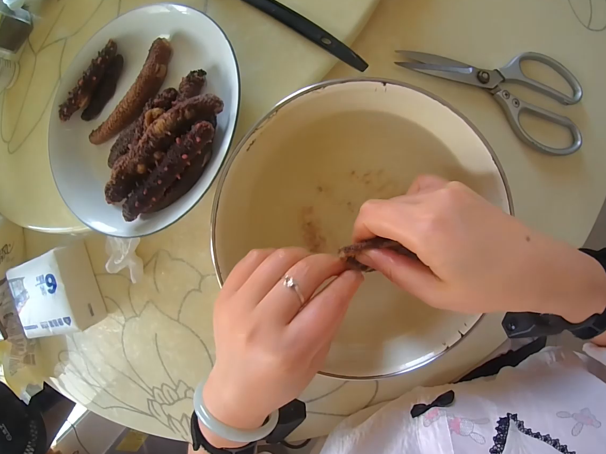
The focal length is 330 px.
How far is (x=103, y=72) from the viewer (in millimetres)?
218

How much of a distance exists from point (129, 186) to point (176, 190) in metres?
0.035

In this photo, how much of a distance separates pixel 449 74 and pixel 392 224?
6.84 inches

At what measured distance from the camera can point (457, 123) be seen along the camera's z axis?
0.191m

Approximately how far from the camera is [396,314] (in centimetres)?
26.1

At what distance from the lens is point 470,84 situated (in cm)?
25.0

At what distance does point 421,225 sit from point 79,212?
25.8cm

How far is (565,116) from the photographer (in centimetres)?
23.8

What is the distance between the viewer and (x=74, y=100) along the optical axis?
213 mm

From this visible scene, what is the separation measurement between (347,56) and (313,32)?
1.31 inches

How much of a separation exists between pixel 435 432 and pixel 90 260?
0.385 m

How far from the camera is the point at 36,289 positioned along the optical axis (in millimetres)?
269

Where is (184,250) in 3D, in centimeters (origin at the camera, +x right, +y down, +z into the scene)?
(-11.5, 2.2, 30.4)

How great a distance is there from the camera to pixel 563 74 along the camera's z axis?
229 mm

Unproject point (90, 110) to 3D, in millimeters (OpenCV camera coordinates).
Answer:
(-189, -107, 234)

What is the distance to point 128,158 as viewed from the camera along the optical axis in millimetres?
203

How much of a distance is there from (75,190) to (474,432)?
0.375 m

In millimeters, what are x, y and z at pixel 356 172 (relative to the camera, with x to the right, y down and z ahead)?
(44, -45, 266)
